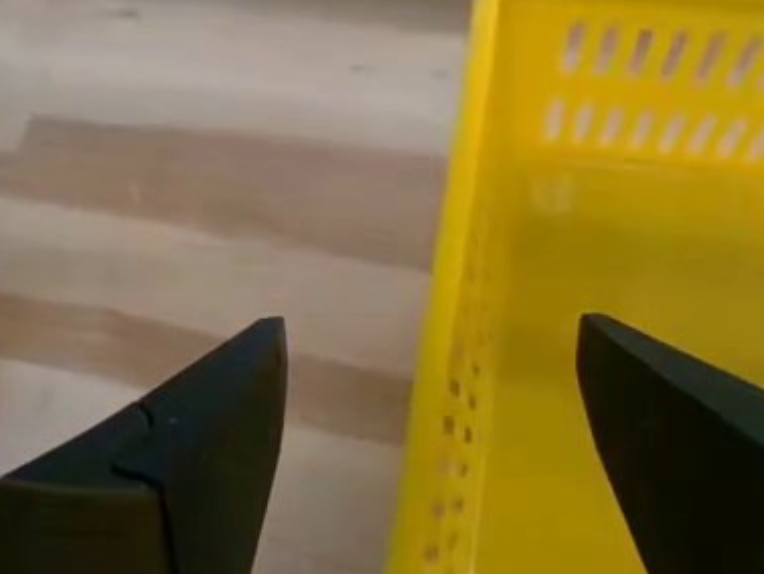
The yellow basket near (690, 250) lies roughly 90 millimetres from the fingertips.
